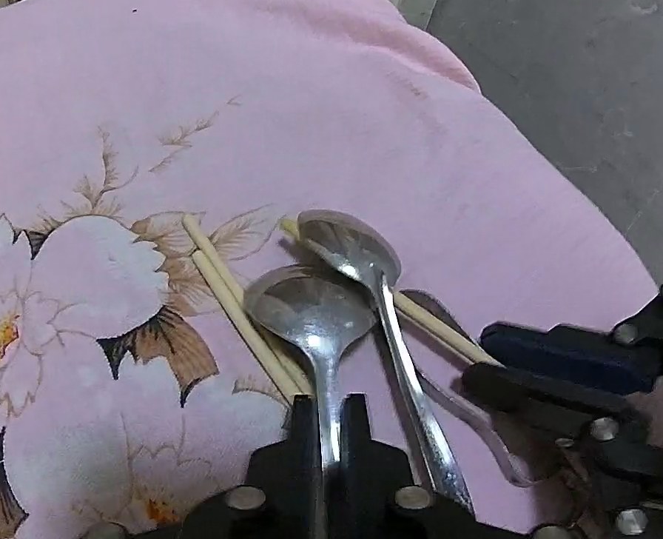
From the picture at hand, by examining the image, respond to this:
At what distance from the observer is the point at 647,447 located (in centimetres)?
9.3

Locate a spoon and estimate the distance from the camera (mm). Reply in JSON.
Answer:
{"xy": [320, 340], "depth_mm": 136}

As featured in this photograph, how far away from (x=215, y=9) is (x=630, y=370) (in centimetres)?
29.9

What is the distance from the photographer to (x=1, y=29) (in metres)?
0.209

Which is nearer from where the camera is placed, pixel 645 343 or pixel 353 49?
pixel 645 343

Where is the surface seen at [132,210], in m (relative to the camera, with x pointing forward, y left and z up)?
(0.155, 0.073, 0.022)

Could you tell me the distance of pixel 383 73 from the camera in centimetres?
25.0

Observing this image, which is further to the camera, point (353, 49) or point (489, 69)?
point (489, 69)

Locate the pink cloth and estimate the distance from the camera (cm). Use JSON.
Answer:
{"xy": [38, 104], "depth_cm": 17.6}

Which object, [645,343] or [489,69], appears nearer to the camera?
[645,343]

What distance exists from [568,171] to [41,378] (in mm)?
833

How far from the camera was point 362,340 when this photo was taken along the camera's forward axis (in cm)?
14.6

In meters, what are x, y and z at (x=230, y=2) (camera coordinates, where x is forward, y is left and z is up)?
(0.267, 0.068, 0.184)

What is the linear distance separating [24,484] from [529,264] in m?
0.200

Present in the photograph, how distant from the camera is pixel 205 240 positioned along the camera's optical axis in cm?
15.6

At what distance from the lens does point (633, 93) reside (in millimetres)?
571

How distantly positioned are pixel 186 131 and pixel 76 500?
0.502 feet

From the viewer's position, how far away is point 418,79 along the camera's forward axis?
0.254m

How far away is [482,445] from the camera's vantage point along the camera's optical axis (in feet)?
0.434
